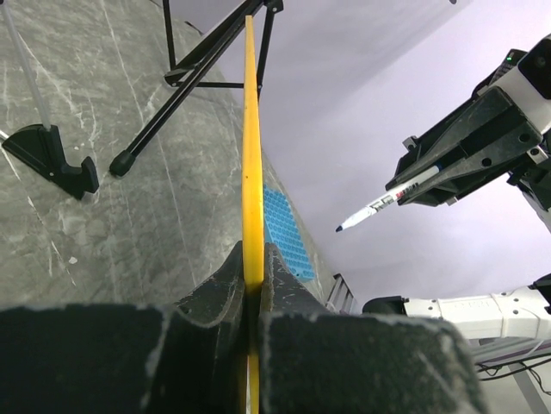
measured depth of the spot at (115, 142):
38.3 centimeters
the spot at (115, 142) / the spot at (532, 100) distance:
40.9 centimeters
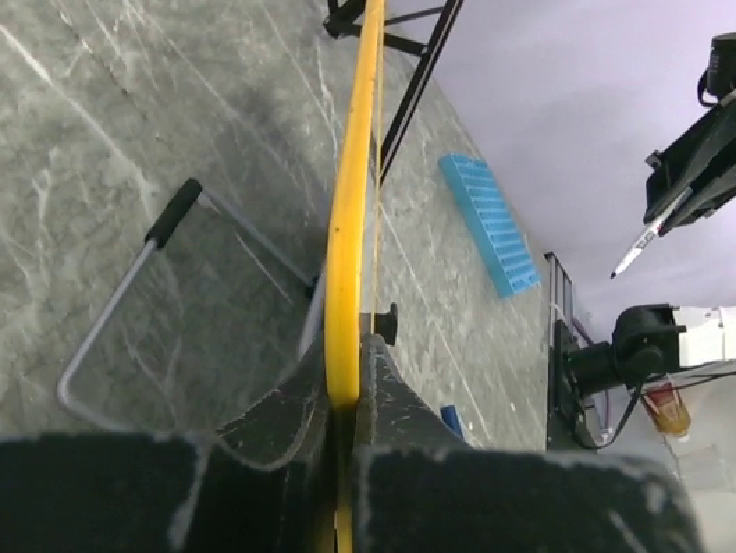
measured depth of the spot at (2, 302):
21.2 centimeters
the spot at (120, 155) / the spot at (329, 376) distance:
23.8 centimeters
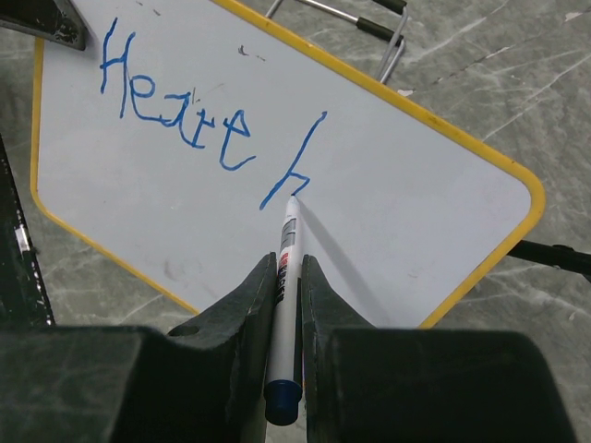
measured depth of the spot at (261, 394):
9.7 centimeters
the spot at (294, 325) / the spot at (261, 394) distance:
2.1 centimeters
